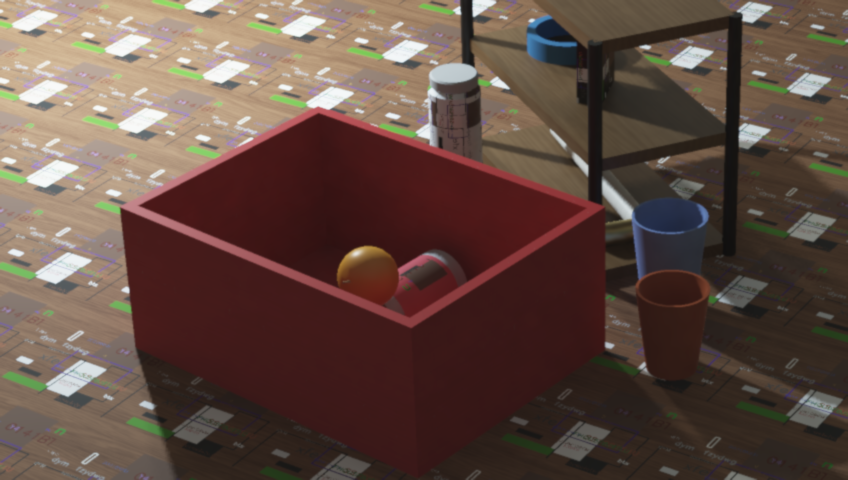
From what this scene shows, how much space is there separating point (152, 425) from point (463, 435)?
0.319 m

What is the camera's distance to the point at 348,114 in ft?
9.870

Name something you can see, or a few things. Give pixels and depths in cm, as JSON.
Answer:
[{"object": "jar", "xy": [456, 110], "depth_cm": 272.9}]

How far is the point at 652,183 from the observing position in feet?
9.119

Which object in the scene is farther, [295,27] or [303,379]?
[295,27]

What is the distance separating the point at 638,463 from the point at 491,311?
0.673 feet

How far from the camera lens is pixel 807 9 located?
127.73 inches

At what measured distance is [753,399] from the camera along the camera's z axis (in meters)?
2.392

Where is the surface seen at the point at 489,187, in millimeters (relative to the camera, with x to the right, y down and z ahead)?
(69, -55, 2488)

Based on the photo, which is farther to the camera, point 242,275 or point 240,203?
point 240,203

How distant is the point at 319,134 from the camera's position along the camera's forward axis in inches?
103.78

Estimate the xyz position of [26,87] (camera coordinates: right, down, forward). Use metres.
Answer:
(-0.523, -0.201, 3.116)

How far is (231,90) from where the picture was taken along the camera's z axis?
308.4 centimetres

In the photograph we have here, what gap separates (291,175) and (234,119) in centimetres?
40.8

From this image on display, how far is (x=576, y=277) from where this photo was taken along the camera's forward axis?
7.883ft

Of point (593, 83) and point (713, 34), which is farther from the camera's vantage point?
point (713, 34)

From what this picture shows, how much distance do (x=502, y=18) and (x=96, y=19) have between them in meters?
0.567

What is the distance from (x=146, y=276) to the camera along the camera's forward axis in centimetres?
246.1
